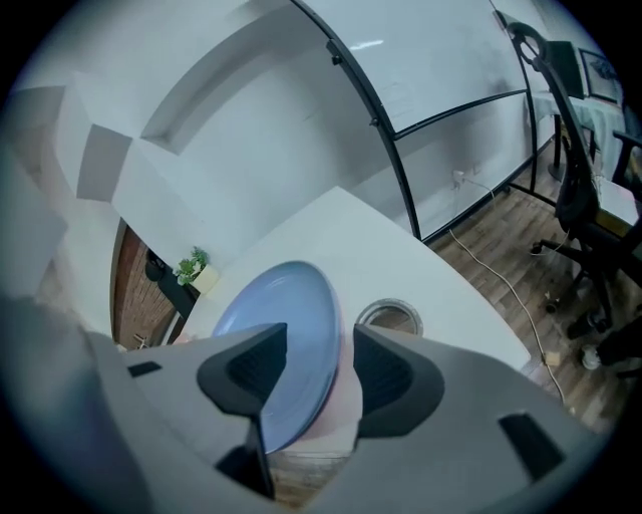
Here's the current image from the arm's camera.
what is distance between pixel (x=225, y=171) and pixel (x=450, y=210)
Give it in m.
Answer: Roughly 1.354 m in a straight line.
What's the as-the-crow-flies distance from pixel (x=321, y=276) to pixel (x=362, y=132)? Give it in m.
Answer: Close to 0.723 m.
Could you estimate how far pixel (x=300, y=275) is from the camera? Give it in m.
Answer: Pixel (x=300, y=275) sits about 0.218 m away.
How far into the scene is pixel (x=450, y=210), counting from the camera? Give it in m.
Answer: Looks like 0.831 m.
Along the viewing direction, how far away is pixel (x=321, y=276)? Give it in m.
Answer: It's 0.181 m away.
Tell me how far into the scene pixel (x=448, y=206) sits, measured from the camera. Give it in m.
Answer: It's roughly 0.812 m from the lens.
